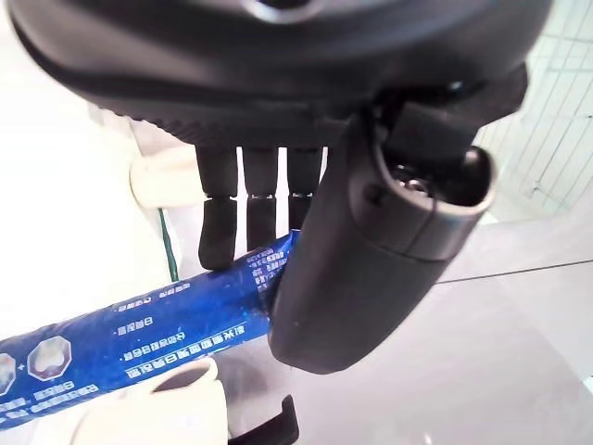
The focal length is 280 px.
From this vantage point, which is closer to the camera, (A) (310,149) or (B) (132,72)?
(B) (132,72)

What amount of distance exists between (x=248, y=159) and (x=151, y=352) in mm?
88

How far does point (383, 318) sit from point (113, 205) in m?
0.441

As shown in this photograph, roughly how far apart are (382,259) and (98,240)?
41.2 centimetres

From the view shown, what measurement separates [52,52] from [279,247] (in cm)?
9.2

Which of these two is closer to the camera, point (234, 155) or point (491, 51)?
point (491, 51)

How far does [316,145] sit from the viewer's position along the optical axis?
0.107 m

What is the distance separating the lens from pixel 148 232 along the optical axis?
0.492 meters

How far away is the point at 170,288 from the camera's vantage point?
4.51 inches

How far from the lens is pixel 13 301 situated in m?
0.231

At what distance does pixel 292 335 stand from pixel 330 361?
0.56 inches

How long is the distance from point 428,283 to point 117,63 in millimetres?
73

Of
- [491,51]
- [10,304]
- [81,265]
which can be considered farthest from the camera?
[81,265]

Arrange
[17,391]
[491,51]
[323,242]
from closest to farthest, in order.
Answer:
1. [491,51]
2. [323,242]
3. [17,391]

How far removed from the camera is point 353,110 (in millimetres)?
55

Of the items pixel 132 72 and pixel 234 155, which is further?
pixel 234 155

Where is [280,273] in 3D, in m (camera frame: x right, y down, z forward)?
(-0.008, 0.018, 0.119)

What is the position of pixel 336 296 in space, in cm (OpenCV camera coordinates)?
(1.0, 1.7, 7.2)

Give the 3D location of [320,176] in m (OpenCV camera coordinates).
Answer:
(0.010, -0.026, 0.134)

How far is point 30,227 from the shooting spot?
0.265 meters

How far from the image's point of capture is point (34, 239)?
0.877 feet

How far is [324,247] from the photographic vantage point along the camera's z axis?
0.216 feet

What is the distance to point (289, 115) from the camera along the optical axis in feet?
0.182
